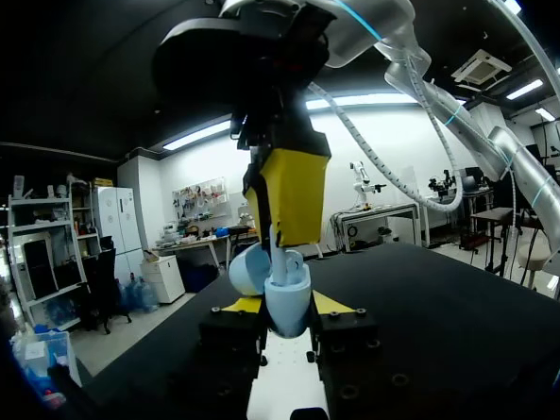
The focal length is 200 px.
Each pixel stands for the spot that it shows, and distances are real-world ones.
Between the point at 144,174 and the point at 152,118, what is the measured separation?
1.14 metres

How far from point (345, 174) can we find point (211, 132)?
2.29m

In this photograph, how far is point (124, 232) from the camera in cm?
252.0

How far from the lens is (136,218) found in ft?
9.65

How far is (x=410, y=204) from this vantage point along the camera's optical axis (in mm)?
2062

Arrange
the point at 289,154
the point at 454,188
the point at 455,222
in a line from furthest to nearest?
1. the point at 455,222
2. the point at 454,188
3. the point at 289,154

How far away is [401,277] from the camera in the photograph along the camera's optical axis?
35.8 centimetres

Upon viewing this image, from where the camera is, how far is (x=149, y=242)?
2.96m

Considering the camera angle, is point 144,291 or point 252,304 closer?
point 252,304

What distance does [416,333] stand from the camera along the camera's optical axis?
176mm

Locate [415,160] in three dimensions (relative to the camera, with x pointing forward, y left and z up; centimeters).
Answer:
(273.2, -225.8, 85.9)

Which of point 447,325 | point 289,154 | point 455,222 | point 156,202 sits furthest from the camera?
point 156,202

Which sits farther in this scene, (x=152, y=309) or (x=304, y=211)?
(x=152, y=309)

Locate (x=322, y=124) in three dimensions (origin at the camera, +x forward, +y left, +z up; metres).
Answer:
(3.056, -0.690, 1.440)

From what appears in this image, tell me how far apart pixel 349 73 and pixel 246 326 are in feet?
11.81

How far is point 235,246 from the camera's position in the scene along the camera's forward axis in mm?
2782

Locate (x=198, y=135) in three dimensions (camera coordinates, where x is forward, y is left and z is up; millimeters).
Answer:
(3009, 1380, 1263)

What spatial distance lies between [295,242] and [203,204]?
351.8 cm

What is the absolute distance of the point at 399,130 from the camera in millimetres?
2810

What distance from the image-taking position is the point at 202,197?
3.34 metres

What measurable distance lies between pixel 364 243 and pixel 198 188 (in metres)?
2.89

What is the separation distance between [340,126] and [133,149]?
3868 mm
